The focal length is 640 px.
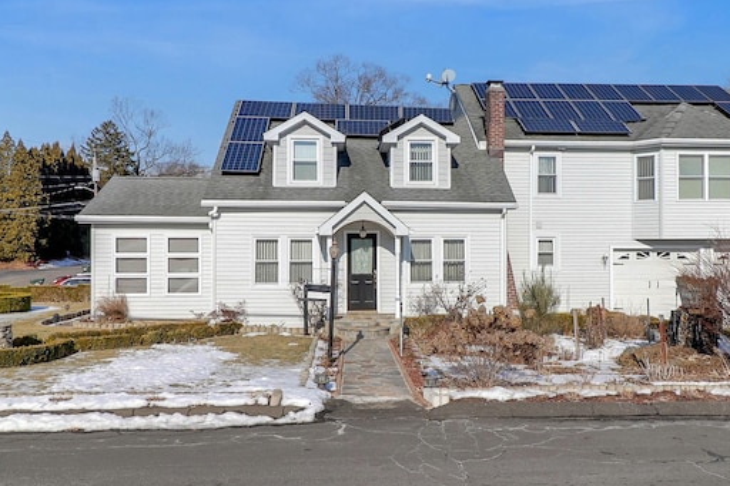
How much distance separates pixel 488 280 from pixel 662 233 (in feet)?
19.4

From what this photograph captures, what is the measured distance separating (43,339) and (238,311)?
495cm

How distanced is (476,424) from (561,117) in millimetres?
15707

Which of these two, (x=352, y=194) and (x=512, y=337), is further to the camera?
(x=352, y=194)

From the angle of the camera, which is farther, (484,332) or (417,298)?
(417,298)

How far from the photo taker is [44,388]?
10787mm

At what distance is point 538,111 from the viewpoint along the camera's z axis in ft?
73.5

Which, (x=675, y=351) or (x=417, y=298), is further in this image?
(x=417, y=298)

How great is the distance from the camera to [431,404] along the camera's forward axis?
9.80 m

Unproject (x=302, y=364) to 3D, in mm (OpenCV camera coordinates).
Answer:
(-1270, 2497, 13231)

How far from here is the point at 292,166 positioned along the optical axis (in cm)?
1940

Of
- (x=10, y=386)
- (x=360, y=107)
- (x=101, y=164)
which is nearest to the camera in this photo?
(x=10, y=386)

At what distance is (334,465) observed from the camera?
6968mm

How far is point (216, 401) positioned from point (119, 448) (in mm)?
2098

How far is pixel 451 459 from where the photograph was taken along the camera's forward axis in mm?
7124

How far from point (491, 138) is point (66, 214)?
2086 inches

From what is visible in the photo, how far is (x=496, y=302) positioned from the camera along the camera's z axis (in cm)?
1897

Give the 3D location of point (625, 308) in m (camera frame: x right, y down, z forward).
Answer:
(8.58, 2.16, 20.67)

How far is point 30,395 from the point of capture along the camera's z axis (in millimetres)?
10173

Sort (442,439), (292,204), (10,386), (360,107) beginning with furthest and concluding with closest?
(360,107)
(292,204)
(10,386)
(442,439)

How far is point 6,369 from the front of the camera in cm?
1262

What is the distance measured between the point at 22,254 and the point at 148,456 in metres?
54.5

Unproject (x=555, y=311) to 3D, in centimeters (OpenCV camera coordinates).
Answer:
(587, 211, 1942)
